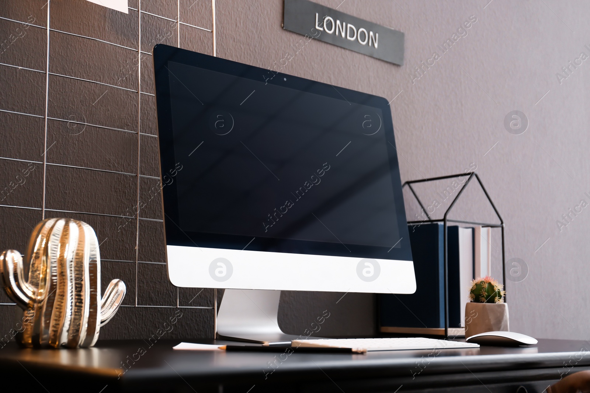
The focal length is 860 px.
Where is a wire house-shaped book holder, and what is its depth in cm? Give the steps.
Location: (458, 221)
Edge pixels: (448, 336), (451, 174)
Apparent span = sqrt((451 - 448)^2 + (336 - 174)^2) = 162 px
True span ≈ 33.7 cm
Depth = focal length * true span / apparent span = 860 * 33.7 / 162 = 178.9 cm
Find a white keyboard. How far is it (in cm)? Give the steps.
Location: (385, 344)
Edge pixels: (291, 342), (477, 344)
Apparent span = sqrt((477 - 291)^2 + (344 - 342)^2) = 186 px
True span ≈ 26.4 cm
Depth = focal length * true span / apparent span = 860 * 26.4 / 186 = 122.1 cm
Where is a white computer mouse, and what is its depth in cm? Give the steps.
Location: (502, 339)
Edge pixels: (467, 337), (536, 340)
Apparent span = sqrt((536 - 467)^2 + (340 - 337)^2) = 69 px
True span ≈ 10.8 cm
Depth = focal length * true span / apparent span = 860 * 10.8 / 69 = 134.6 cm
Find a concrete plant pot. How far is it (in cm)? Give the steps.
Location: (485, 318)
Edge pixels: (465, 320), (507, 315)
Apparent span = sqrt((507 - 465)^2 + (320 - 315)^2) = 42 px
True span ≈ 7.7 cm
Depth = focal length * true span / apparent span = 860 * 7.7 / 42 = 157.7 cm
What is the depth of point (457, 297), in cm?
174.5
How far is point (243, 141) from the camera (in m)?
1.398
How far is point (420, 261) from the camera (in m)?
1.759
